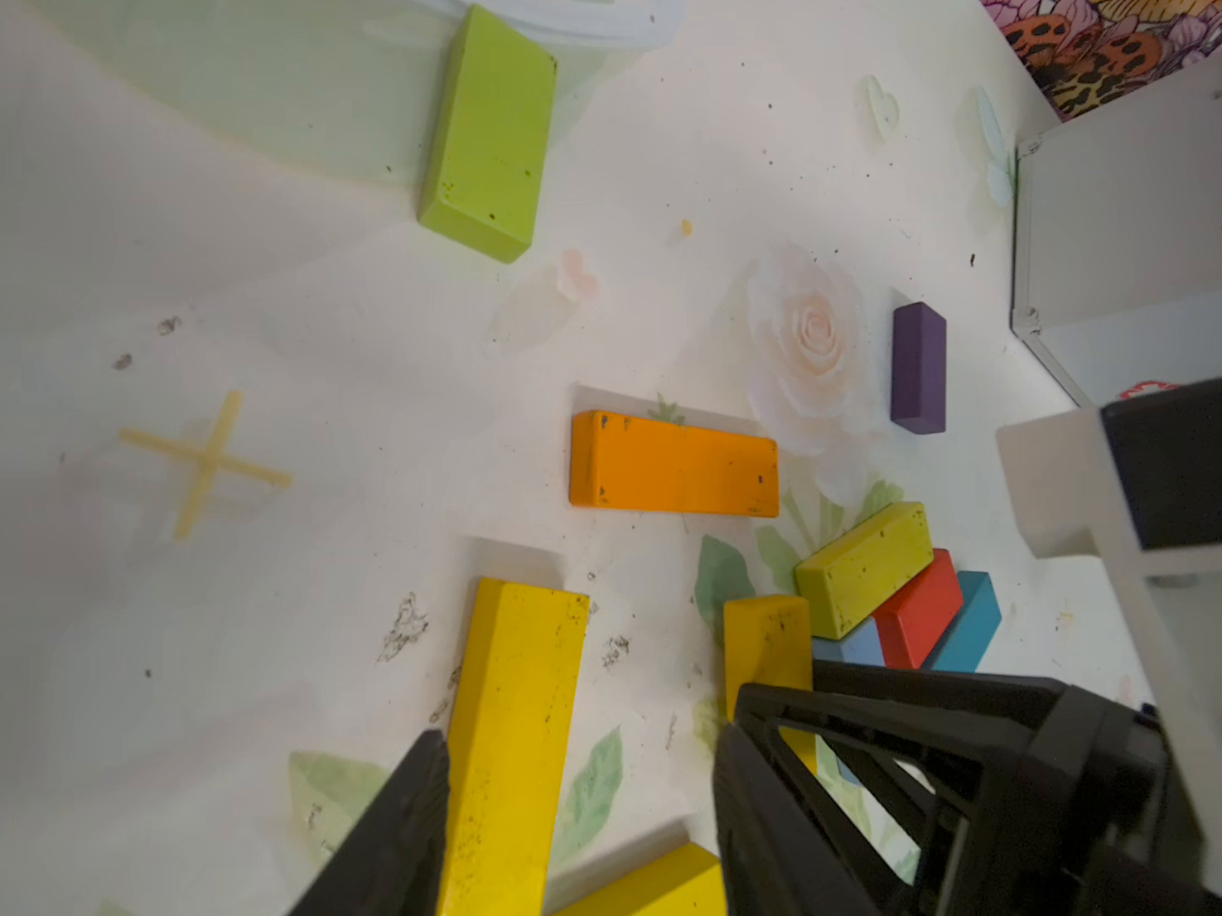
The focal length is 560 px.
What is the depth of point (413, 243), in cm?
15.7
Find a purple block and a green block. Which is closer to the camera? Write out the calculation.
Purple block: at (918, 366), depth ≈ 28.9 cm
Green block: at (490, 134), depth ≈ 15.8 cm
Comparison: 15.8 < 28.9
Answer: green block
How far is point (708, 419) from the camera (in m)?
0.216
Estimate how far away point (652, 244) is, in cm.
20.8
